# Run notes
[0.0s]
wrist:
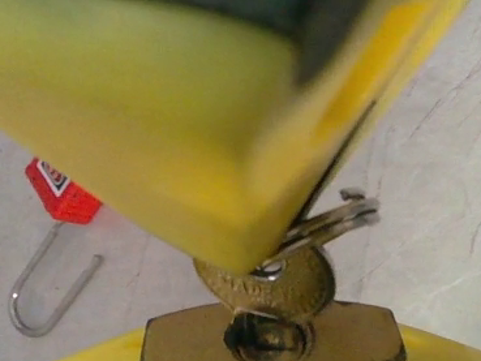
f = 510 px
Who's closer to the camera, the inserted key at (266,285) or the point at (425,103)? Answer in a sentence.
The nearer one is the inserted key at (266,285).
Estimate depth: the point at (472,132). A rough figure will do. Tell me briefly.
Somewhere near 6 inches.
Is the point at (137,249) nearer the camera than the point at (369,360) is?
No.
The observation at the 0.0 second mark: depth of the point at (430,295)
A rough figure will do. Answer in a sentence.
I'd estimate 6 inches.
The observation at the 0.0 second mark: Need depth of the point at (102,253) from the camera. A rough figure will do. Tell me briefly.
9 inches or so.
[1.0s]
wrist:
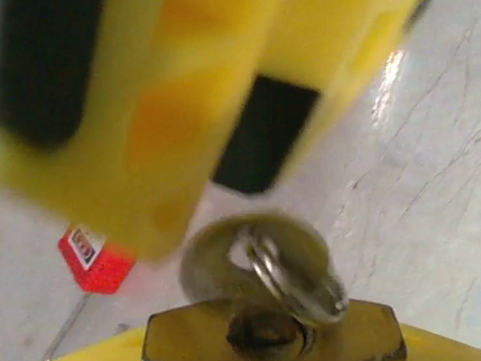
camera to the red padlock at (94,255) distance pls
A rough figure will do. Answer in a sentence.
I'd estimate 10 inches.
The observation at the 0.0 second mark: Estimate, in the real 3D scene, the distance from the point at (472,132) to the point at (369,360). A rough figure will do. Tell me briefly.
Just about 5 inches.
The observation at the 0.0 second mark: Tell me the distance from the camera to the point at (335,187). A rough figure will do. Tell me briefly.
Around 7 inches.
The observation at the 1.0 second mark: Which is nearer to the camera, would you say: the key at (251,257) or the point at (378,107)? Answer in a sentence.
It's the key at (251,257).
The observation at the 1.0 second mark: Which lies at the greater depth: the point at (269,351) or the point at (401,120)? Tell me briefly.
Probably the point at (401,120).
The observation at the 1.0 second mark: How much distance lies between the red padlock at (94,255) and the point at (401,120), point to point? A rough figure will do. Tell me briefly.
6 inches
